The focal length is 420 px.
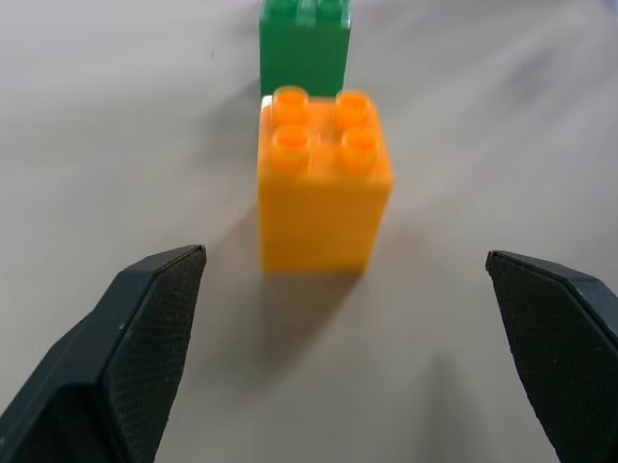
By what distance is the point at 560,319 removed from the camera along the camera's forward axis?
0.235 feet

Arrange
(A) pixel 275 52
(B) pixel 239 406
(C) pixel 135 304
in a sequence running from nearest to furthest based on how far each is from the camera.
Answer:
(C) pixel 135 304 → (B) pixel 239 406 → (A) pixel 275 52

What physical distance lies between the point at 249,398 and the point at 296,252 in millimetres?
42

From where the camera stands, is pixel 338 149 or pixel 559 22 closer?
pixel 338 149

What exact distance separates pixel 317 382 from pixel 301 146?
0.200ft

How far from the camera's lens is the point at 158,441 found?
7.2cm

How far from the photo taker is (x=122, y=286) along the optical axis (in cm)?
7.1

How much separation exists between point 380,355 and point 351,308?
0.016 meters

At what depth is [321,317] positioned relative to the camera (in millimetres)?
122

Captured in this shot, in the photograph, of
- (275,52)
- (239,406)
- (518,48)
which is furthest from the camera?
(518,48)

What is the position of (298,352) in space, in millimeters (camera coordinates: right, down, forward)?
(-3, 33, 114)

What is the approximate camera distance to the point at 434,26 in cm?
24.7

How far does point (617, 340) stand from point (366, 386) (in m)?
0.062

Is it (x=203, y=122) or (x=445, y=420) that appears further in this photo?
(x=203, y=122)

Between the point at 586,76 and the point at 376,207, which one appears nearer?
the point at 376,207

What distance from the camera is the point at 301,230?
11.6cm

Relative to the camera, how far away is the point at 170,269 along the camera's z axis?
81 mm

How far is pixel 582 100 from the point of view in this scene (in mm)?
202

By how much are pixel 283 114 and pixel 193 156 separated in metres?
0.066

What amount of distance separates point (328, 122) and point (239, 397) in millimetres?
77

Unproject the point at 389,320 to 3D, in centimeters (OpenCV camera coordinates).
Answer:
(2.3, 2.6, 12.1)

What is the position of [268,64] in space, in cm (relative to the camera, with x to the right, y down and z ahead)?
(-1.7, -6.8, 17.3)

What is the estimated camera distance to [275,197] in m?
0.107
